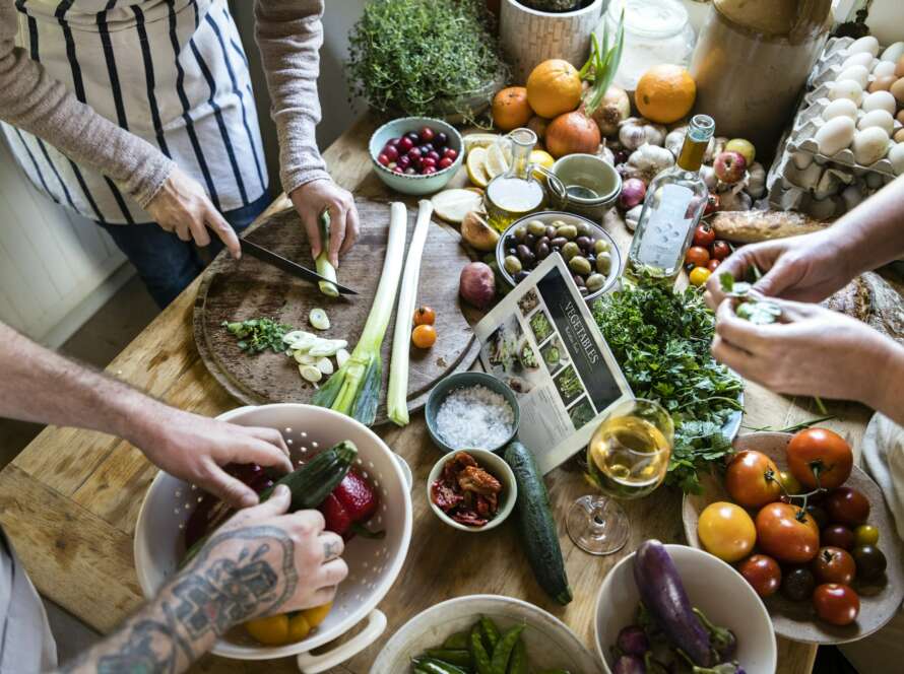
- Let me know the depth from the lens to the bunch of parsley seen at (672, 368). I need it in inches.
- ~48.9 in
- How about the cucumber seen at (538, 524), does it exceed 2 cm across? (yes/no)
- Yes
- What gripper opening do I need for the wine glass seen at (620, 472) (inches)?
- ~3.5 in
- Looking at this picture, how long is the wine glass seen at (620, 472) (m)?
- ~0.193 m
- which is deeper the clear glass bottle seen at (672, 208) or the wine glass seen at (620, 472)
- The clear glass bottle
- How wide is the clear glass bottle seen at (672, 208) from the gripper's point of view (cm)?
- ~8.4 cm
